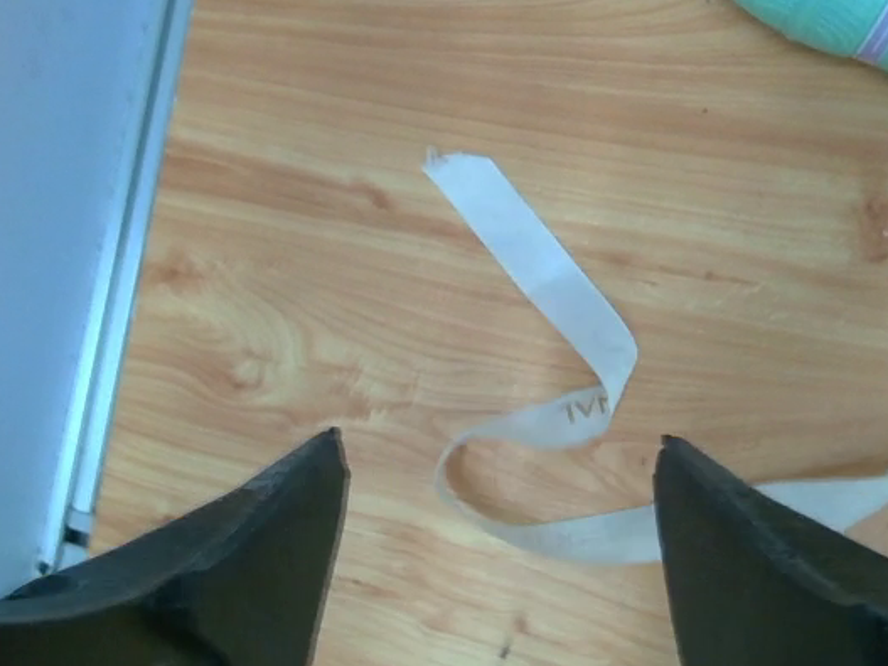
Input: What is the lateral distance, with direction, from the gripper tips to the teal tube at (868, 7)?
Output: 12.7 cm right
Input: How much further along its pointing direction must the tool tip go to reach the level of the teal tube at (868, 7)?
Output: about 17.6 cm
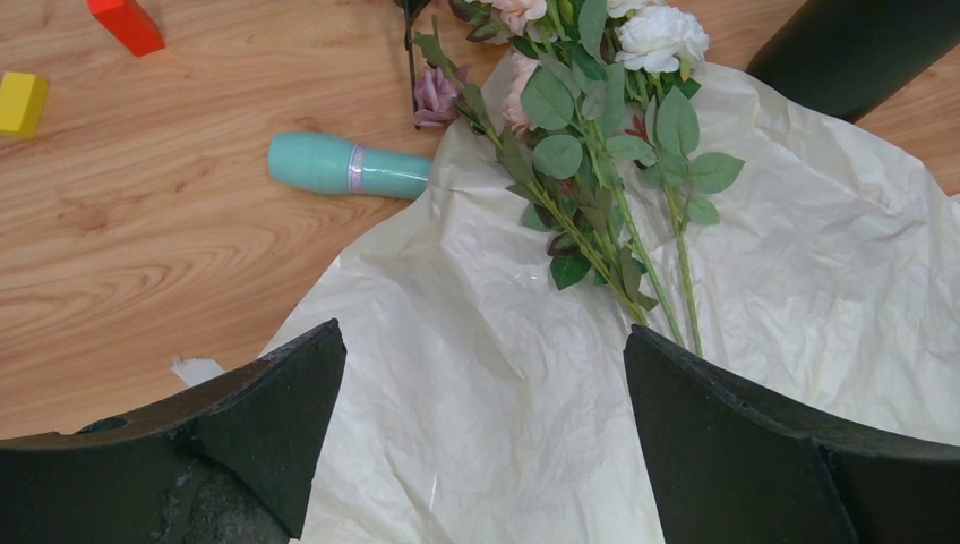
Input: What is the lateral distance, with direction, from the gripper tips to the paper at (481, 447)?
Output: 0.4 cm left
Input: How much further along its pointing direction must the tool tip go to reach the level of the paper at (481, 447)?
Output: about 4.1 cm
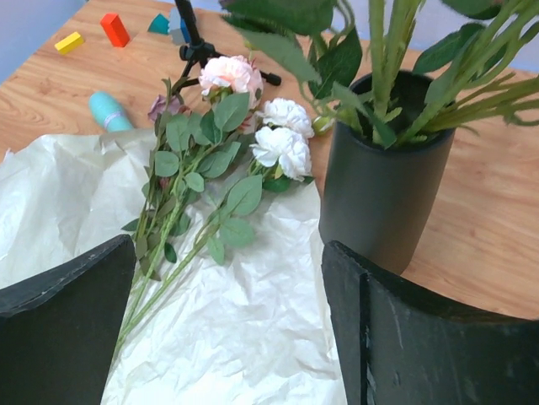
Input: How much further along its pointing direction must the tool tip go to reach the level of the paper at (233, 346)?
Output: about 3.8 cm
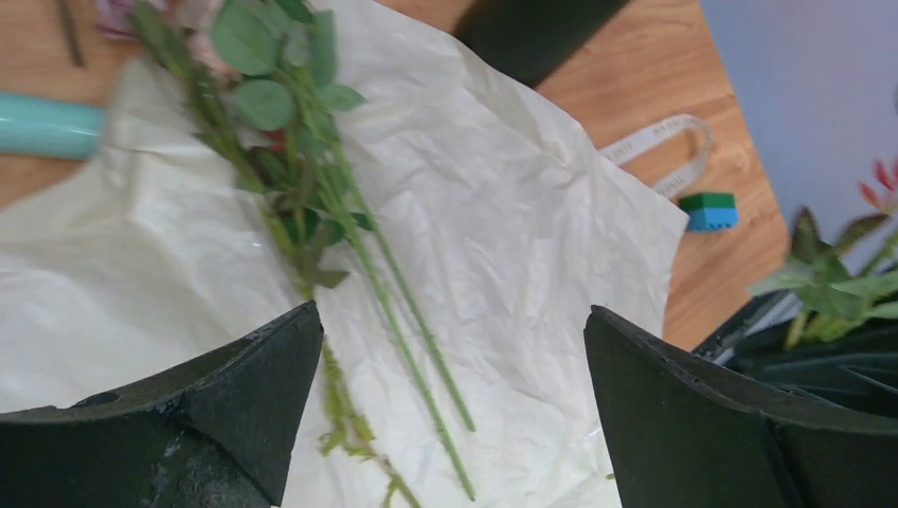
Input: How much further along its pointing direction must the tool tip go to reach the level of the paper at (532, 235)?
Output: about 20.6 cm
